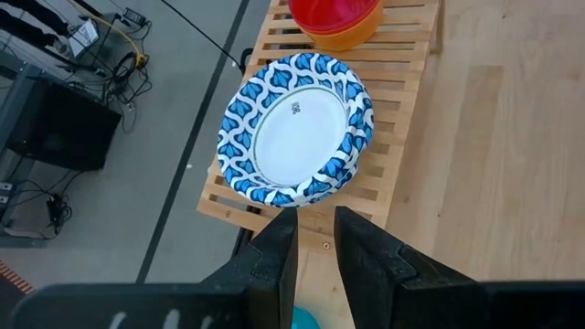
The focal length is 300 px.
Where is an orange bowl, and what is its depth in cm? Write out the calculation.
Position in the image: (340, 41)
Edge pixels: (315, 42), (382, 18)
Apparent size = √((382 − 315)² + (42 − 18)²) = 71 px
True size ≈ 9.0 cm
Depth = focal length × true size / apparent size = 300 × 9.0 / 71 = 38.0 cm
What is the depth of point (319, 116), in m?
0.370
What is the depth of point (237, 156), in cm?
37.3
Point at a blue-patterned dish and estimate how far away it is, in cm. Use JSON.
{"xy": [295, 135], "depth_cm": 38.5}
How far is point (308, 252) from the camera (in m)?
0.502
